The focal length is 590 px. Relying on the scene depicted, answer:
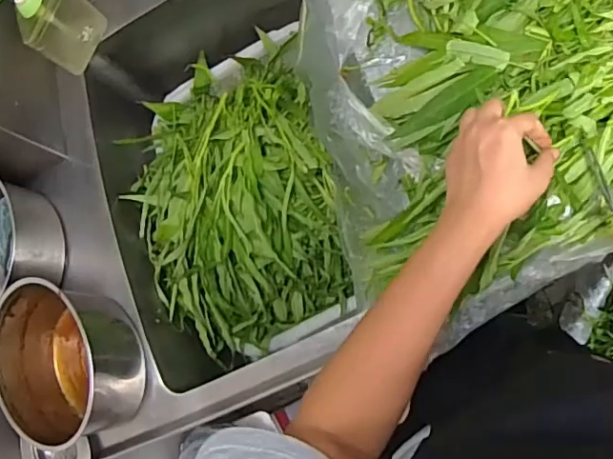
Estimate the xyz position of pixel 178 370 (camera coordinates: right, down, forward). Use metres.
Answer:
(-0.169, 0.171, 0.709)

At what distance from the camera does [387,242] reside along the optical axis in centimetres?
58.7

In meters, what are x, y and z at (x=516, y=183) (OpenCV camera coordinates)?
(0.163, -0.036, 0.436)

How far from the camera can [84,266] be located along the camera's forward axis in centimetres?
71.2

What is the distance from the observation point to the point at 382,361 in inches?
16.57

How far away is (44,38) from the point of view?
2.185ft

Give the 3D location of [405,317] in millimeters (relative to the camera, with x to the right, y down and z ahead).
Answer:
(71, 65, 426)

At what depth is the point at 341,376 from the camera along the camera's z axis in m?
0.428

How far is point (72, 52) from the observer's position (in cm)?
71.7

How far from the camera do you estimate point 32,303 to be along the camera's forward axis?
65.4 centimetres

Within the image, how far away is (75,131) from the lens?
0.740 meters

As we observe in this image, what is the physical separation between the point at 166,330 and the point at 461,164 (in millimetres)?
438

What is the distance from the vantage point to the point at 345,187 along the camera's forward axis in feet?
2.183
